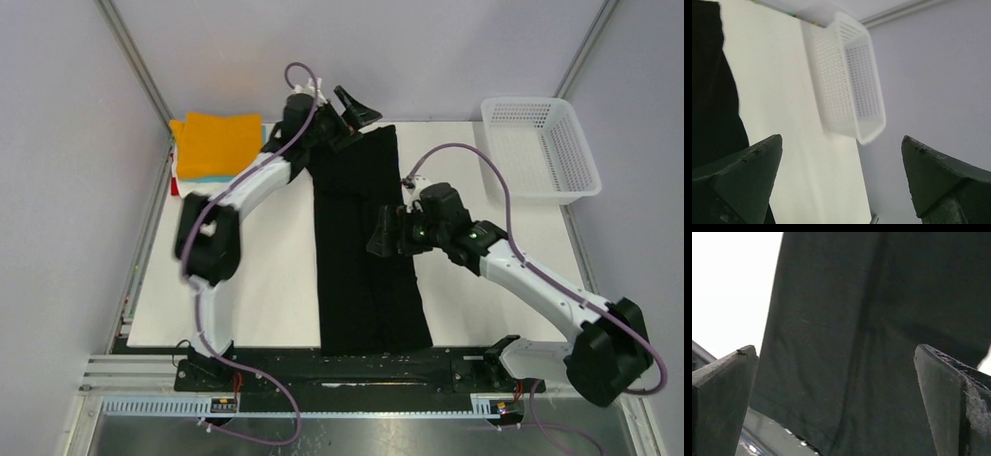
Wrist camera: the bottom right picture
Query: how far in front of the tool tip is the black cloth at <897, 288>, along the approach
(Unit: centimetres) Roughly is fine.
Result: 12 cm.
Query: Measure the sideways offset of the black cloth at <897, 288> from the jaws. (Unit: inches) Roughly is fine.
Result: 2 in to the right.
